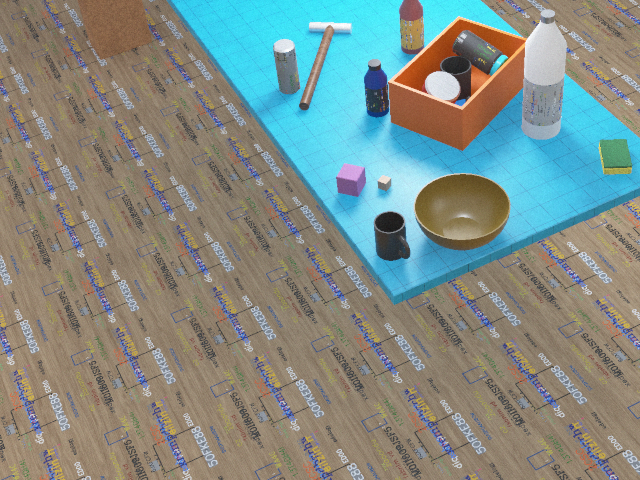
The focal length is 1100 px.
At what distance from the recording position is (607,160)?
239.6 cm

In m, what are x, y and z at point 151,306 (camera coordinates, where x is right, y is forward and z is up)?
(-0.535, 3.483, -0.211)

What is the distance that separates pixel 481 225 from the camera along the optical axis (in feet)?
7.62

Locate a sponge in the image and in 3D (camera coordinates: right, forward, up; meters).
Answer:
(615,156), at (0.648, 2.403, 0.183)

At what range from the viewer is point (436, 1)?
293.3 cm

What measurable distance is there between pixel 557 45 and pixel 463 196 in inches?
14.85

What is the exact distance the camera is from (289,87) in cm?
268.9

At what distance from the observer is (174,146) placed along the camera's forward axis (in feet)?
13.22

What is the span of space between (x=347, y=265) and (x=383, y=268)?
1258 millimetres

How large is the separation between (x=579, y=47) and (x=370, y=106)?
1.89 metres

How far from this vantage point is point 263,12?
2.98 m

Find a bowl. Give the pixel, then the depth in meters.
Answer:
(462, 210), 2.354 meters

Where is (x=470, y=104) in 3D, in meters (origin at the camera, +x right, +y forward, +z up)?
(0.335, 2.439, 0.301)

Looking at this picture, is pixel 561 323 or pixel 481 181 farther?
pixel 561 323

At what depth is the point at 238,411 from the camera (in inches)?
124.48

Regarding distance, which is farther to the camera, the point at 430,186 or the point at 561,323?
the point at 561,323

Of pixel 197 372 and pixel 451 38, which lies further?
pixel 197 372

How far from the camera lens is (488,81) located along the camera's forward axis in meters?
2.48

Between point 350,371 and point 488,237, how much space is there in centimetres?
111.5
